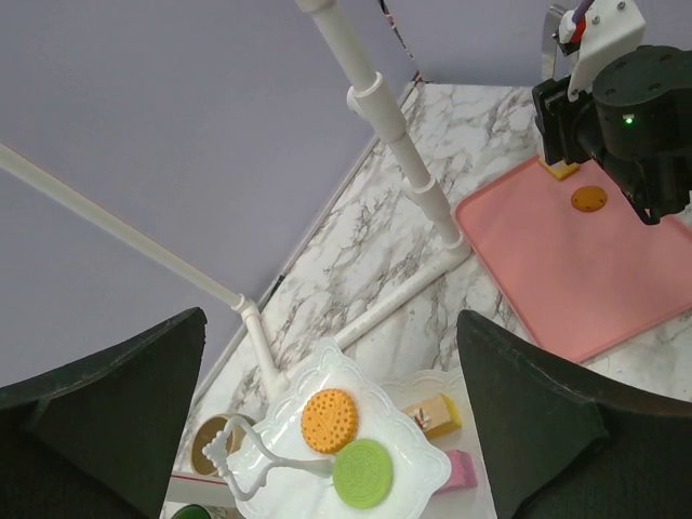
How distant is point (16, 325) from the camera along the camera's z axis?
0.574 m

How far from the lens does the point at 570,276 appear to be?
0.546m

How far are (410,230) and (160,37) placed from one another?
470mm

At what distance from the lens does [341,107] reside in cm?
83.4

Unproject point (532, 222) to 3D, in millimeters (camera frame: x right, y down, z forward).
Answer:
(265, -62, 611)

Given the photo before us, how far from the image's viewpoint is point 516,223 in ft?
2.045

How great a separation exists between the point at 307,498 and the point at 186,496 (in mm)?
142

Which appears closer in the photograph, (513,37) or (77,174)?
(77,174)

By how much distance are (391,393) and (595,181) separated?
0.424 metres

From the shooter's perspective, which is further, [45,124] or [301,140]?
[301,140]

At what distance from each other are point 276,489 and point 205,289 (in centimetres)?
46.5

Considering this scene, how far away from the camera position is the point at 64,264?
589mm

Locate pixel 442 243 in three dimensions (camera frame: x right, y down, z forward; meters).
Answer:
(0.149, -0.033, 0.676)

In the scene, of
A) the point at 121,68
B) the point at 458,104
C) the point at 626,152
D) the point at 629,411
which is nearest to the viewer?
the point at 629,411

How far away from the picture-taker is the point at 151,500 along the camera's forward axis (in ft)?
0.354

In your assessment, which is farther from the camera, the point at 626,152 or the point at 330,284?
the point at 330,284

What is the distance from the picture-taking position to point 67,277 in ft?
1.959

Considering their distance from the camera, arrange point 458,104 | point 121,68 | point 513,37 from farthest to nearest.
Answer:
point 458,104 → point 513,37 → point 121,68

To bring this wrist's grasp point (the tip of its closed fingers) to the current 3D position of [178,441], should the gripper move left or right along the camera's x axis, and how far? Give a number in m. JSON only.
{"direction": "left", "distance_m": 0.044}

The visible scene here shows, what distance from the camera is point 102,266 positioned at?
0.623m

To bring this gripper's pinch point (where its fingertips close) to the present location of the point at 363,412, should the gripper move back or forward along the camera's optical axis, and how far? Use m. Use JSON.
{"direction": "forward", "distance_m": 0.174}

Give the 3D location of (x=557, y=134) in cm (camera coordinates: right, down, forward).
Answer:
(21.6, -13.5, 43.6)

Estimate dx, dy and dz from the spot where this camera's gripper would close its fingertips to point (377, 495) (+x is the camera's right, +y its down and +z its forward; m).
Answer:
(0.026, 0.136, 0.132)

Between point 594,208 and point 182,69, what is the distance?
61.5 centimetres

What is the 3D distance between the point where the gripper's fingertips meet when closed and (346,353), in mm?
533

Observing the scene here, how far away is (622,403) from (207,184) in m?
0.701

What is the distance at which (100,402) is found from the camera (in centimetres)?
8.6
